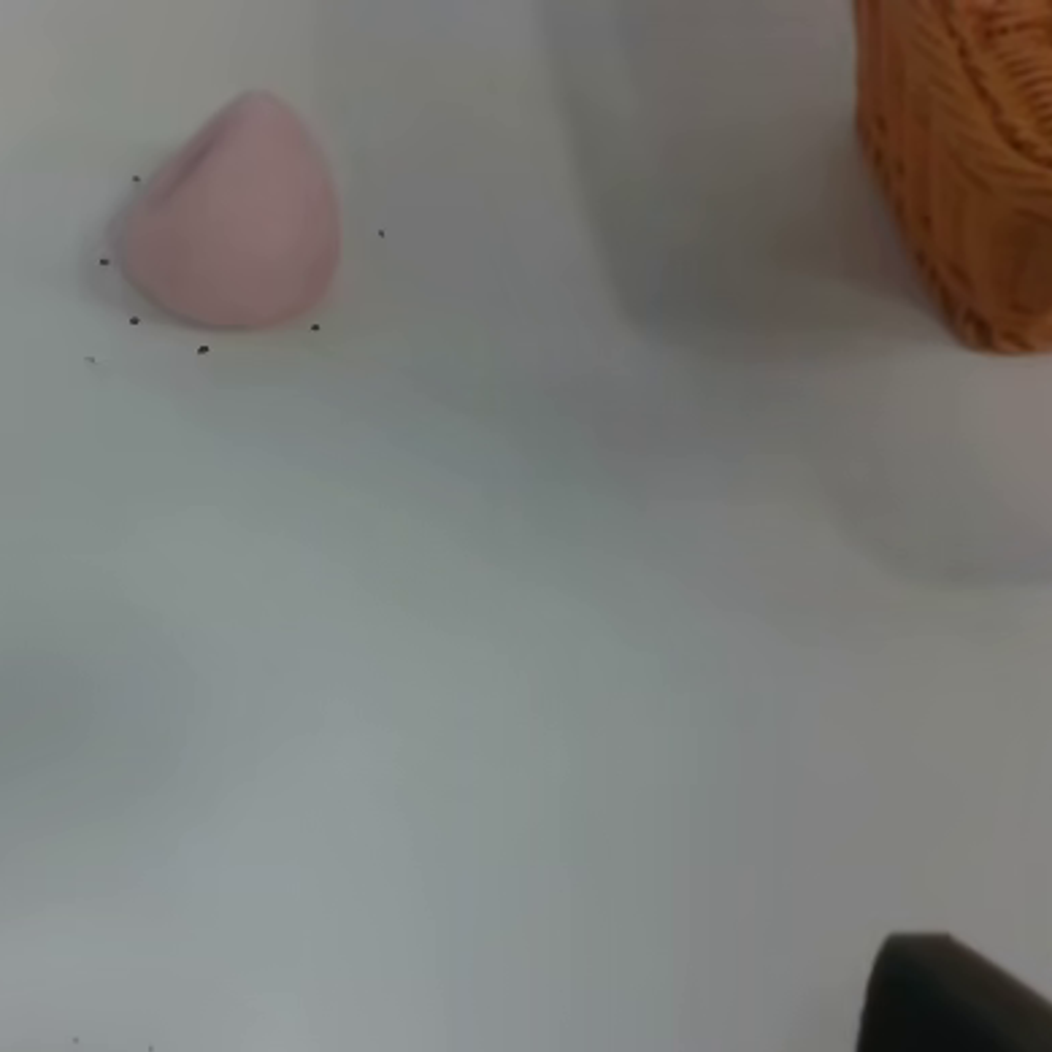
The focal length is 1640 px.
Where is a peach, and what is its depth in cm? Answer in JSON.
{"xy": [236, 212], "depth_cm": 45.4}
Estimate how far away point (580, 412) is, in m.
0.47
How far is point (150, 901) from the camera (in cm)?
38.2
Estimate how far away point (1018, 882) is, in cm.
38.7
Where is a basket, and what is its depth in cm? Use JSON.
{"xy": [1029, 166], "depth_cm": 38.6}
